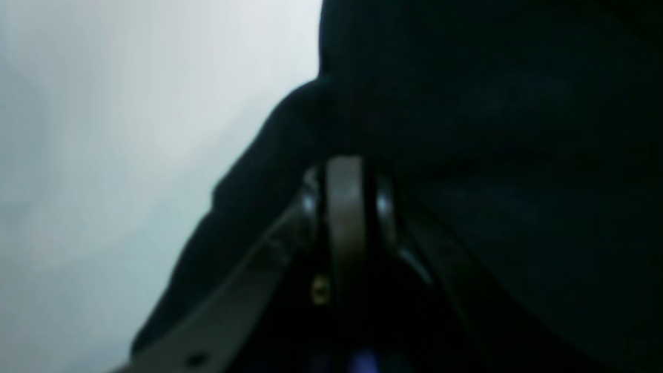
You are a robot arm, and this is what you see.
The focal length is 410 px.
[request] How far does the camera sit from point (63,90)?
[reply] 0.180 m
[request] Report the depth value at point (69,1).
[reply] 0.187 m
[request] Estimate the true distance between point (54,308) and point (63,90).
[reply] 0.089 m
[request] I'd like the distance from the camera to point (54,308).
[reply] 0.164 m
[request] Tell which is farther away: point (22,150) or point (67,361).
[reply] point (22,150)
